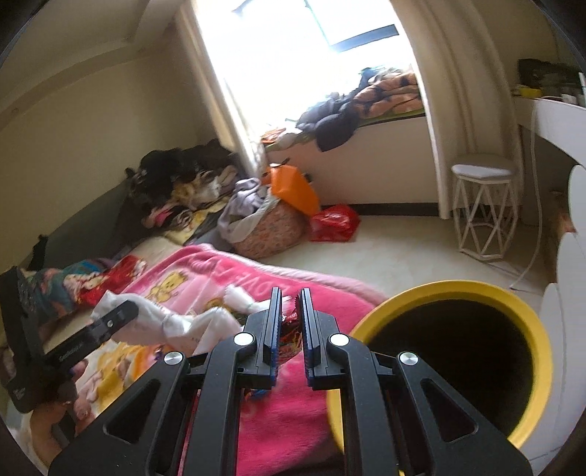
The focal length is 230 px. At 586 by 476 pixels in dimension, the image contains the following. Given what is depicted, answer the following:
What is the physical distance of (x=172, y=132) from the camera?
218.0 centimetres

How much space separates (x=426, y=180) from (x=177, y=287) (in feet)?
4.574

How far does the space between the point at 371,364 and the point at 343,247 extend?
4.507ft

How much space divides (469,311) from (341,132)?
4.334 ft

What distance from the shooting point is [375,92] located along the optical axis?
1.080m

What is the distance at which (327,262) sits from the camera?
1.327 metres

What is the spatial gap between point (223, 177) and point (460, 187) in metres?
1.705

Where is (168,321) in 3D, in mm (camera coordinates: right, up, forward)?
(-116, -78, 178)

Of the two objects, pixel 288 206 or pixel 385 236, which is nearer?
pixel 385 236

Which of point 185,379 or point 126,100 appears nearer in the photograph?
point 185,379

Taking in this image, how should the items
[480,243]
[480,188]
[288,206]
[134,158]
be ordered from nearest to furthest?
[480,188], [480,243], [288,206], [134,158]

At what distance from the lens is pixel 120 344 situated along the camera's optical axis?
1.412 feet

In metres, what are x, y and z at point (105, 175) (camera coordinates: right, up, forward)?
(-1.962, 0.665, 1.691)

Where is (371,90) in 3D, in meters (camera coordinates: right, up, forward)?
(0.470, 0.887, 1.089)

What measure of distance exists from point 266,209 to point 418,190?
100.3cm

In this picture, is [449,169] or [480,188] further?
[449,169]

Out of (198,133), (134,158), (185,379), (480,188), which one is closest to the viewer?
(185,379)

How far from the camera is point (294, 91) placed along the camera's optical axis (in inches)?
78.41

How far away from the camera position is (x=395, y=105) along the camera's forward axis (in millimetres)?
1031

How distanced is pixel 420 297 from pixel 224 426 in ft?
0.980

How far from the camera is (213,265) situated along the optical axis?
61.6 cm

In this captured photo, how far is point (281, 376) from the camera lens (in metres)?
0.262

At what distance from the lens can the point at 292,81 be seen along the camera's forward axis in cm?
198.4
